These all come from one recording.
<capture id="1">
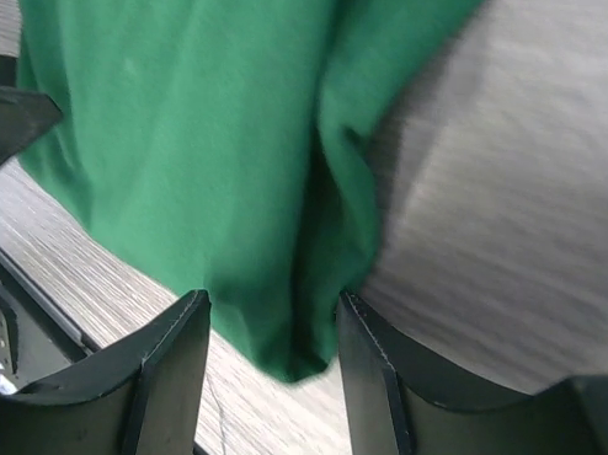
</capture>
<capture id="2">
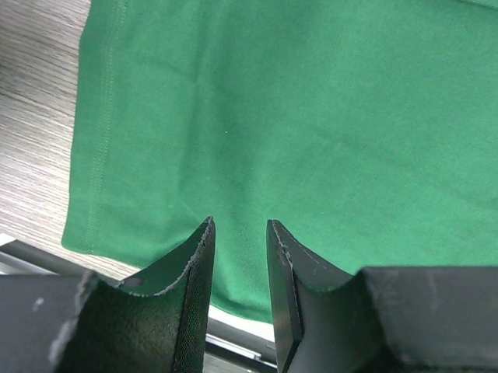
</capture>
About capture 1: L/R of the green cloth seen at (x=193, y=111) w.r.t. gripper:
left
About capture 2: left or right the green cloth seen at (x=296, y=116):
right
